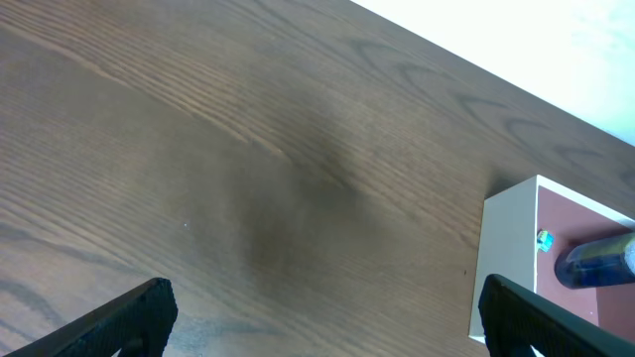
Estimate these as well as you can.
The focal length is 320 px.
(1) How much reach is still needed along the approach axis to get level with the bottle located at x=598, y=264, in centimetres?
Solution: approx. 21.8 centimetres
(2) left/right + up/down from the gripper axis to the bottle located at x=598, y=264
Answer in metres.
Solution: right 0.322 metres; down 0.178 metres
